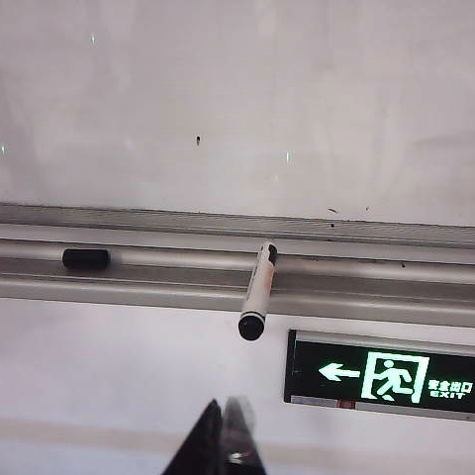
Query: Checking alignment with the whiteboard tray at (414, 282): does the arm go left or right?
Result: Right
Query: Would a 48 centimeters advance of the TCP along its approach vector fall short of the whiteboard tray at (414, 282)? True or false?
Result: False
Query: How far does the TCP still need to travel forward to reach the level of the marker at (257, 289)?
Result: 166 millimeters
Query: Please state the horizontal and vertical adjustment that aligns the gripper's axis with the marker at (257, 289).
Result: Right by 3 millimeters, down by 99 millimeters
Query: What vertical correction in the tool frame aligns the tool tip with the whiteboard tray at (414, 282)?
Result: Down by 130 millimeters
